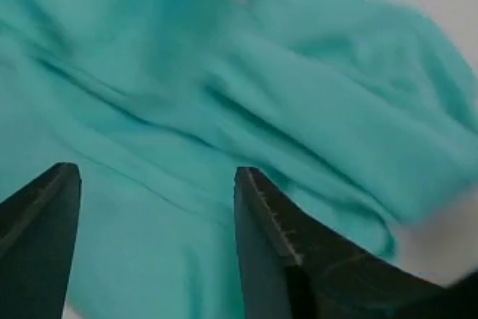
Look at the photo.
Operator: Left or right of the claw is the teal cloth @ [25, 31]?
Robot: left
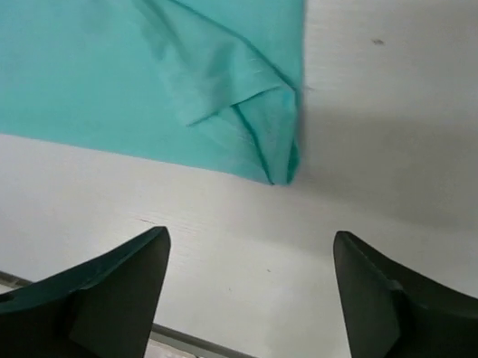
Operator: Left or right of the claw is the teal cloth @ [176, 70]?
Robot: left
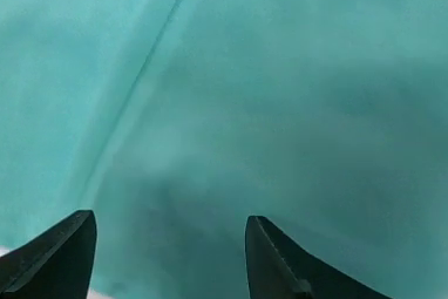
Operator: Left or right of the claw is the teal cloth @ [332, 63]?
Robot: right
